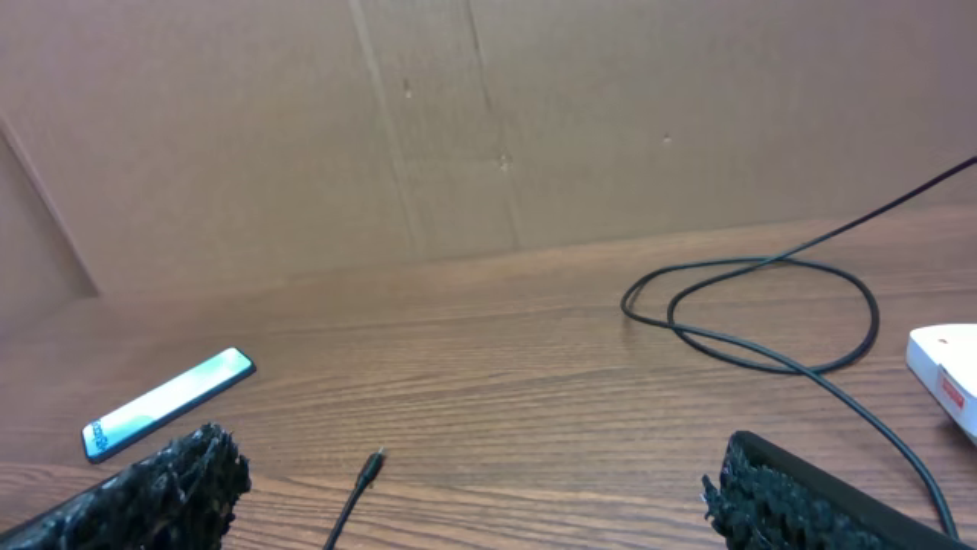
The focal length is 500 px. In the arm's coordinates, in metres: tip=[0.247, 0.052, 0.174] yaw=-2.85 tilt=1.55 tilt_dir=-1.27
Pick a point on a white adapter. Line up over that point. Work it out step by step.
White adapter: pixel (941, 352)
Where the gripper would land: below the picture
Offset right in the picture: about 0.237 m
Offset up in the picture: about 0.170 m
Picture right, in the arm's axes = (cos(yaw), sin(yaw)) = (cos(-2.85), sin(-2.85)) = (-0.958, -0.287)
Picture up, in the arm's axes = (-sin(yaw), cos(yaw)) = (0.287, -0.958)
Move = offset right * picture right + offset up * picture up = 0.237 * (-0.958, -0.287) + 0.170 * (0.287, -0.958) = (-0.178, -0.231) m
Goal = tip + move = (0.247, 0.052) + (-0.178, -0.231) = (0.069, -0.179) m
Length of the move = sqrt((-0.178)^2 + (-0.231)^2) = 0.292 m
Already lined up (within 0.02 m)? 0.292 >= 0.02, so no
